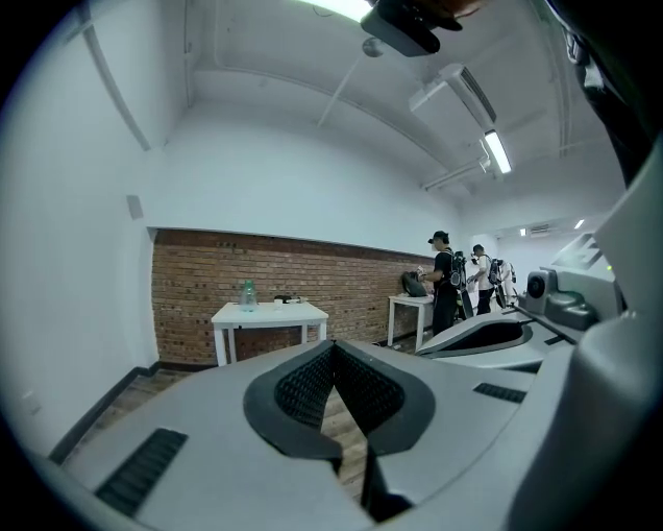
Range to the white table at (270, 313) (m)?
1.10 m
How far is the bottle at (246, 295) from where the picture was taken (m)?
1.10 m
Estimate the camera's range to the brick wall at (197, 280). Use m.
1.25 m
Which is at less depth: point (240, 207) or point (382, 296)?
point (240, 207)
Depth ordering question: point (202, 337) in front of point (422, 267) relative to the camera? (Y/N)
Y
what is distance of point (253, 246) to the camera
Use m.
1.50 m
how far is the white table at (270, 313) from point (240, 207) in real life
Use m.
1.02 m
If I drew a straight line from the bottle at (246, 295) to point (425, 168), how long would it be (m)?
3.58 m
